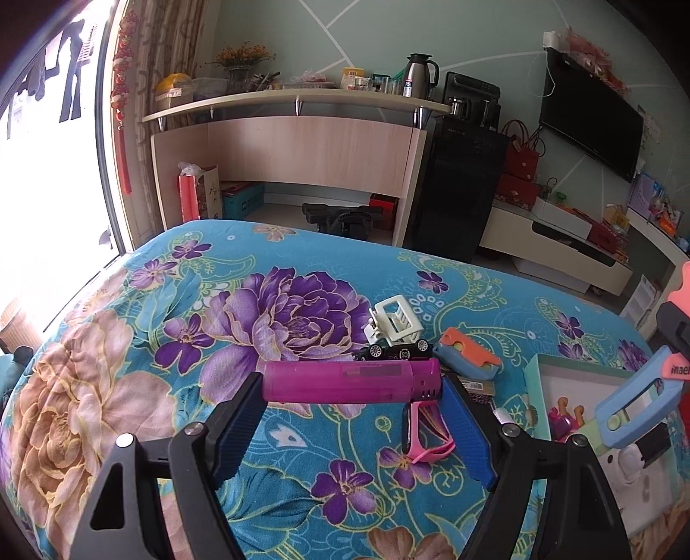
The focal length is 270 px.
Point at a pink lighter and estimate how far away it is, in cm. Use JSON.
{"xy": [396, 380], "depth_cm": 11.1}
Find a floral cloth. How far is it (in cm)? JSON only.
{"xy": [209, 302], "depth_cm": 28.1}
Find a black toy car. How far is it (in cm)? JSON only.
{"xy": [418, 350], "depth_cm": 22.9}
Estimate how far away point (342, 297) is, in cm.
31.7
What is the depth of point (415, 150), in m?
0.810
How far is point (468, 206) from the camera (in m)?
1.124
